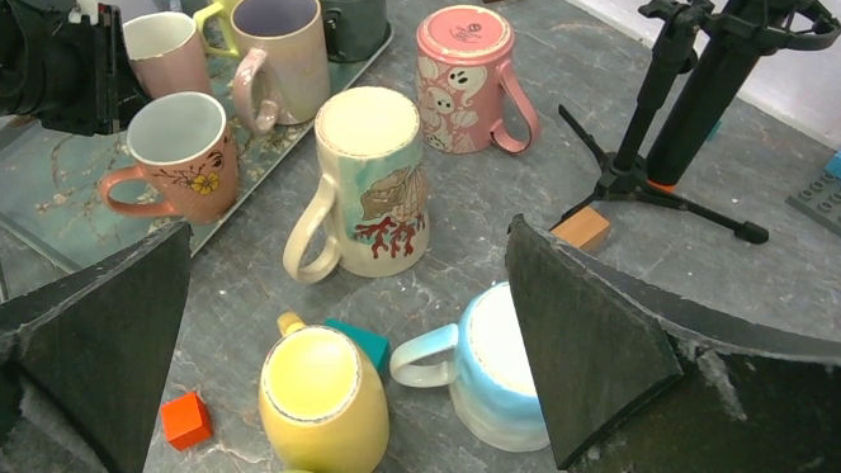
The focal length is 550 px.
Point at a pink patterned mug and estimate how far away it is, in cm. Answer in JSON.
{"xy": [466, 61], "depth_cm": 46.0}
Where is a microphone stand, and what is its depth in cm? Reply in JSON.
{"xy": [707, 80], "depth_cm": 40.9}
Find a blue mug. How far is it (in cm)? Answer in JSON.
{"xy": [485, 378], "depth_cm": 31.3}
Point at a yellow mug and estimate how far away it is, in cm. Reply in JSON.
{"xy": [326, 397], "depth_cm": 29.7}
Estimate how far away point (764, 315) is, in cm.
41.0
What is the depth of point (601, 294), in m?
0.092
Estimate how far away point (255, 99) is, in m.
0.537
